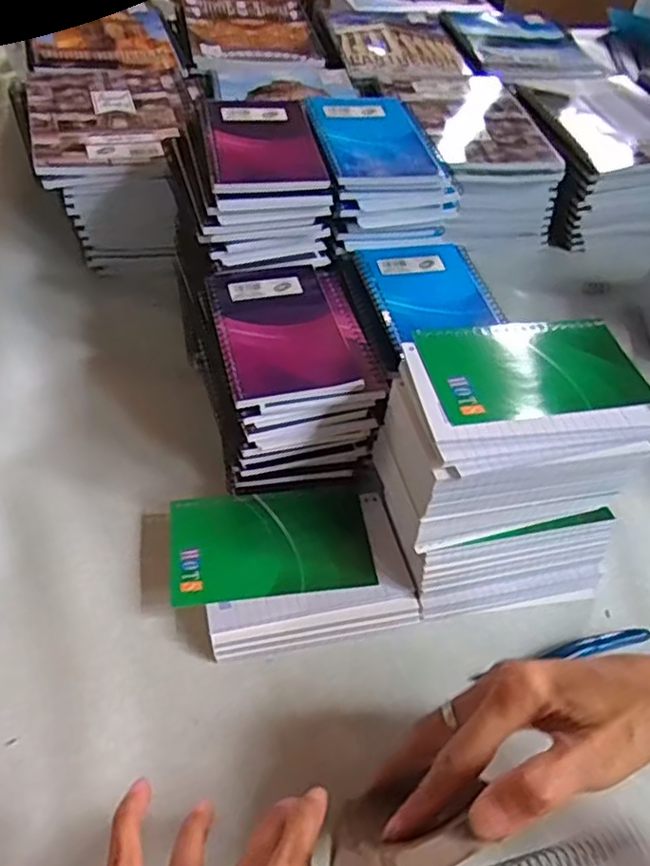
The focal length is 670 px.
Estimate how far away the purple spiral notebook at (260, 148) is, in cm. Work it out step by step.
Edge pixels: (206, 151), (320, 151)
Actual span ≈ 8.4 cm
Span in the image = 320 - 206 = 114 px
Distance from the camera = focal length · actual span / span in the image = 670 · 8.4 / 114 = 49.4 cm
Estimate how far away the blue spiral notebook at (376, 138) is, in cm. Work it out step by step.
Edge pixels: (305, 101), (444, 180)
Actual span ≈ 12.6 cm
Span in the image = √((444 - 305)² + (180 - 101)²) = 160 px
Distance from the camera = focal length · actual span / span in the image = 670 · 12.6 / 160 = 52.8 cm
